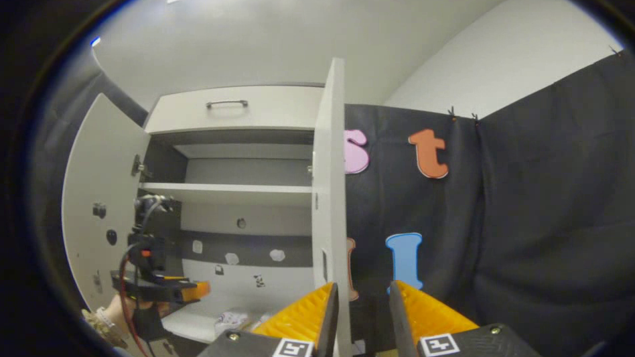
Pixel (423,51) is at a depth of 167.1 centimeters.
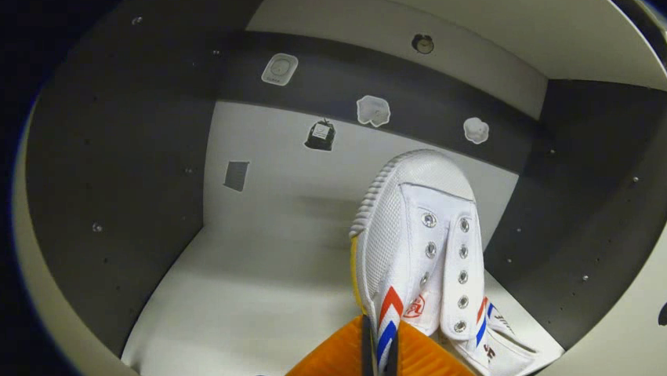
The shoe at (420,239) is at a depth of 13.1 centimeters.
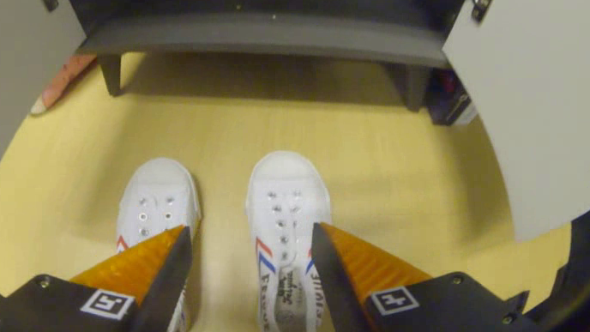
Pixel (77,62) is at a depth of 32.0 centimeters.
